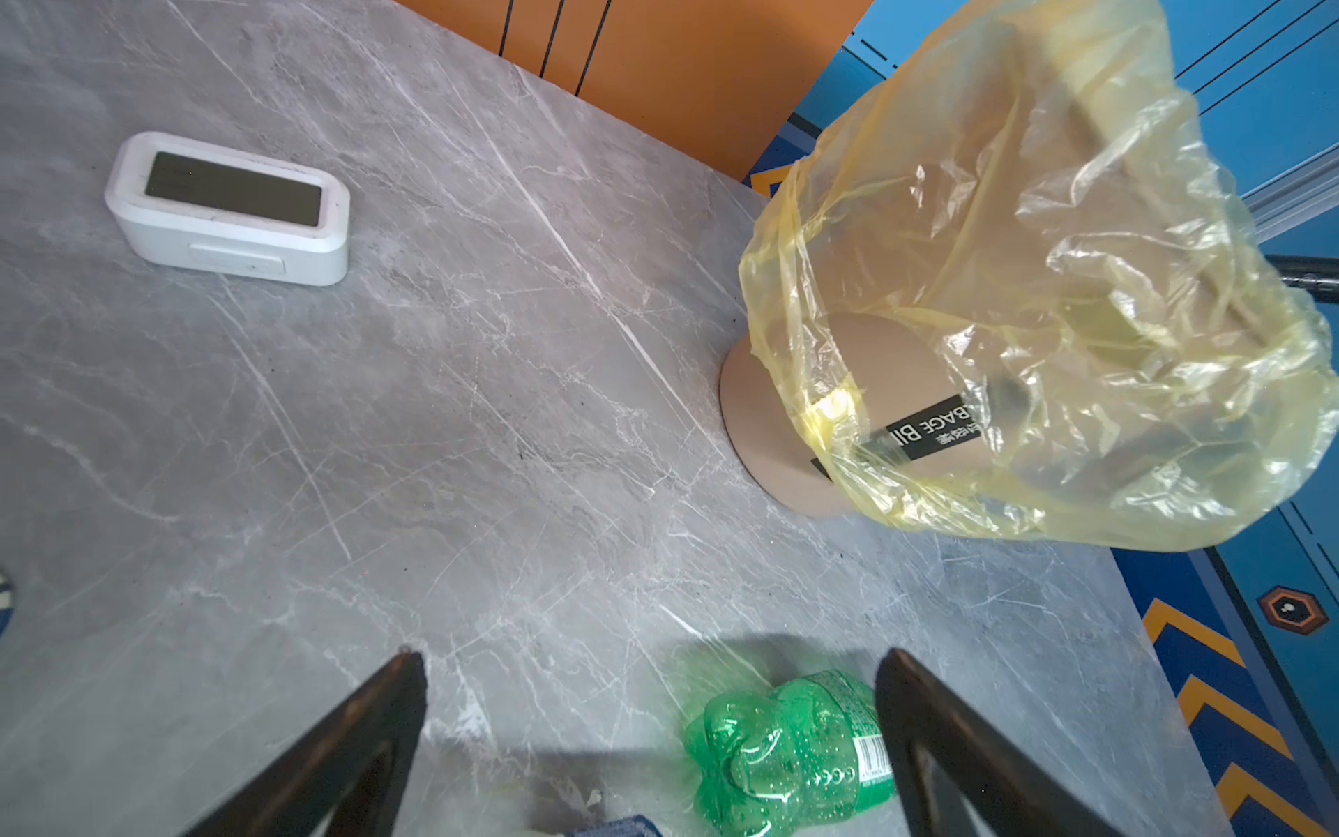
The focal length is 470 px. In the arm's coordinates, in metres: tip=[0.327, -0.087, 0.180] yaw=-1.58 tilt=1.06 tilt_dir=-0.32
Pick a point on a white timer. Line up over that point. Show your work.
White timer: at (211, 207)
Where the gripper would land: (480, 694)
Gap right in the picture ≈ -0.162 m
Gap up in the picture ≈ 0.189 m
Picture right, in the arm's axes = (cos(yaw), sin(yaw)) = (cos(-1.58), sin(-1.58)) = (-0.009, -1.000)
Picture up, in the arm's axes = (-sin(yaw), cos(yaw)) = (1.000, -0.009)
Move = gap right × picture right + gap up × picture up = -0.162 × (-0.009, -1.000) + 0.189 × (1.000, -0.009) = (0.190, 0.160) m
New position = tip + move = (0.327, -0.087) + (0.190, 0.160) = (0.517, 0.073) m
Length of the move = √(0.190² + 0.160²) = 0.248 m
Lined up to begin with (within 0.02 m)? 0.248 ≥ 0.02, so no
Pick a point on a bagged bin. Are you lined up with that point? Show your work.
Bagged bin: at (1015, 210)
Where the gripper would land: (480, 694)
Gap right in the picture ≈ 0.113 m
Gap up in the picture ≈ 0.133 m
Picture right, in the arm's axes = (cos(yaw), sin(yaw)) = (cos(-1.58), sin(-1.58)) = (-0.009, -1.000)
Picture up, in the arm's axes = (-sin(yaw), cos(yaw)) = (1.000, -0.009)
Move = gap right × picture right + gap up × picture up = 0.113 × (-0.009, -1.000) + 0.133 × (1.000, -0.009) = (0.132, -0.114) m
New position = tip + move = (0.327, -0.087) + (0.132, -0.114) = (0.459, -0.201) m
Length of the move = √(0.132² + (-0.114)²) = 0.174 m
Lined up (within 0.02 m)? 0.174 ≥ 0.02, so no
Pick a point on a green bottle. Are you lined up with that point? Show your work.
Green bottle: at (788, 751)
Where the gripper would land: (480, 694)
Gap right in the picture ≈ 0.133 m
Gap up in the picture ≈ -0.024 m
Picture right, in the arm's axes = (cos(yaw), sin(yaw)) = (cos(-1.58), sin(-1.58)) = (-0.009, -1.000)
Picture up, in the arm's axes = (-sin(yaw), cos(yaw)) = (1.000, -0.009)
Move = gap right × picture right + gap up × picture up = 0.133 × (-0.009, -1.000) + (-0.024) × (1.000, -0.009) = (-0.025, -0.133) m
New position = tip + move = (0.327, -0.087) + (-0.025, -0.133) = (0.302, -0.220) m
Length of the move = √((-0.025)² + (-0.133)²) = 0.135 m
Lined up (within 0.02 m)? 0.135 ≥ 0.02, so no
